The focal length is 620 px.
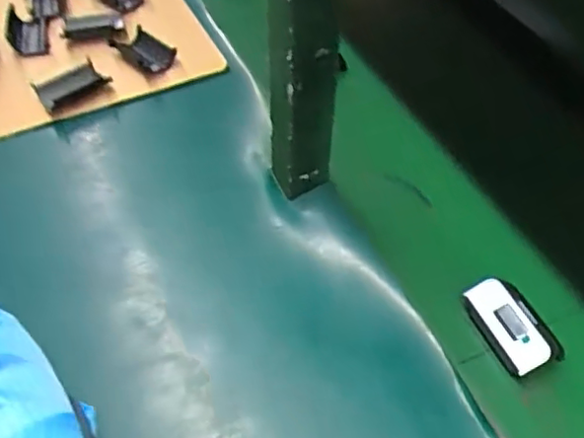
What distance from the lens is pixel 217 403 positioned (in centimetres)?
45.4

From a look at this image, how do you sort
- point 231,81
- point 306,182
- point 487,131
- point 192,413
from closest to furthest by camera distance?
point 192,413, point 306,182, point 231,81, point 487,131

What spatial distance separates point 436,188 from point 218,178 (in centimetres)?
20.9

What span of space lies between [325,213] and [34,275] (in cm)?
26.4

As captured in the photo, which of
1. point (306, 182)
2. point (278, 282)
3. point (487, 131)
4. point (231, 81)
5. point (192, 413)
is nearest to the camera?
point (192, 413)

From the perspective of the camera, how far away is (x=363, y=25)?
1.15 metres

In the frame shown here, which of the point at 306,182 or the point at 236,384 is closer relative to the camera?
the point at 236,384

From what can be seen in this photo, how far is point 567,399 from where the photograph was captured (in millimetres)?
462

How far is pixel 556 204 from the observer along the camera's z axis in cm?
67.3

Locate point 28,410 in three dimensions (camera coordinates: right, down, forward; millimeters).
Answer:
(-143, 104, 339)

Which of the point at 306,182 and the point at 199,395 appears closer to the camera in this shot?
the point at 199,395

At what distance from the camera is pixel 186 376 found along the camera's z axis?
0.47 meters

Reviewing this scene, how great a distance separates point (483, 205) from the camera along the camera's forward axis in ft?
1.79

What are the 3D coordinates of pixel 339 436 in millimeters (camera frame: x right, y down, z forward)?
(33, 151, 433)

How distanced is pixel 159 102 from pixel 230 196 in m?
0.16

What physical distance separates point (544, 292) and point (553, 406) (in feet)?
0.30

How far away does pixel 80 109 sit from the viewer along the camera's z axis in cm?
67.0

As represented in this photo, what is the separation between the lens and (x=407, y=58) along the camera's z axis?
110.4cm

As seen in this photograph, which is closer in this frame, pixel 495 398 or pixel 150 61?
pixel 495 398

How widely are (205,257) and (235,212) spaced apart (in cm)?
5.3

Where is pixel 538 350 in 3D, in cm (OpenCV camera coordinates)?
(17.8, 9.5, 45.0)

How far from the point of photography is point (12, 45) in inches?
28.82

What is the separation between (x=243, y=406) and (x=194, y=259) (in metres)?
0.15
